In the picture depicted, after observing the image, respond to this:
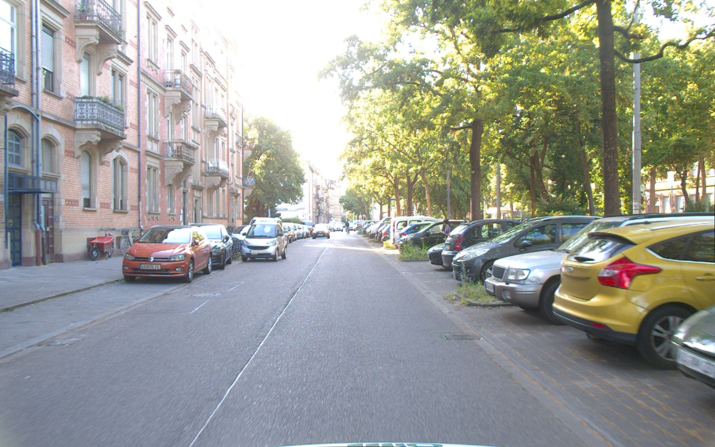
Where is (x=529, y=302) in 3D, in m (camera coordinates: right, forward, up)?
(2.45, 8.86, -1.16)

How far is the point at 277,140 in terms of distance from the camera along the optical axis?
7056 centimetres

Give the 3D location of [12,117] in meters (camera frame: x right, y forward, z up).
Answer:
(-10.28, 17.63, 2.87)

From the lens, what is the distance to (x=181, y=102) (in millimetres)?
33042

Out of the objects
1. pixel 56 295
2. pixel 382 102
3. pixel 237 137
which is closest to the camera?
pixel 56 295

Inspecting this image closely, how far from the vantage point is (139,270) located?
50.6 feet

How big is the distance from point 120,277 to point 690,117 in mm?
33251

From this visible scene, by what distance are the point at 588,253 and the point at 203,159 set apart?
37.2 meters

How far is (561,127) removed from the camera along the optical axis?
34.7m

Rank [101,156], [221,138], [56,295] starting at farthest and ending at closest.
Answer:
[221,138], [101,156], [56,295]

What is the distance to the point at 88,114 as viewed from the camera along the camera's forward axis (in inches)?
858

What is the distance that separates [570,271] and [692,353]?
8.62ft

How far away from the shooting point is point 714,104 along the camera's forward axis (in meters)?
35.5

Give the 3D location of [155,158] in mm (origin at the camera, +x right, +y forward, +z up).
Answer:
(-10691, 30939, 3021)

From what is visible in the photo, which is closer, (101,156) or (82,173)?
(82,173)

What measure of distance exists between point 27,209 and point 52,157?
2.34 m

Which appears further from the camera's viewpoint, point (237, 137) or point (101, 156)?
point (237, 137)

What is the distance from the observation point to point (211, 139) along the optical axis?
44.0 meters

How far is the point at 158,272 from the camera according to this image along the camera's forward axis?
15.5 meters

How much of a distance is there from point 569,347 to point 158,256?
11.3m

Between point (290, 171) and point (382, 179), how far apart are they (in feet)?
49.7

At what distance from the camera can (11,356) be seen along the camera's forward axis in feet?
24.2

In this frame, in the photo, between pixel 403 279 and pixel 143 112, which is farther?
pixel 143 112
